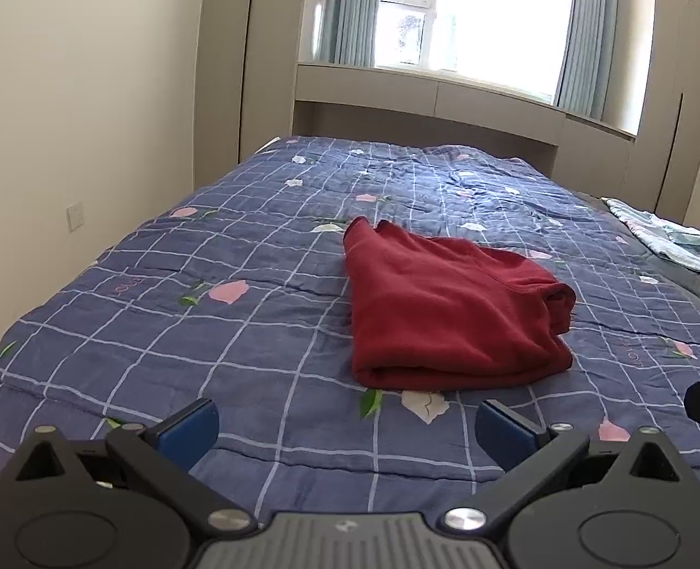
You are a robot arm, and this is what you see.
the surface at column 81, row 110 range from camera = 105.3 centimeters
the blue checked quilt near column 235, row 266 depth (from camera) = 47.3 centimeters
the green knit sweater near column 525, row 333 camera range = not found
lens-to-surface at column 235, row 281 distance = 44.2 centimeters
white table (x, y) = not found
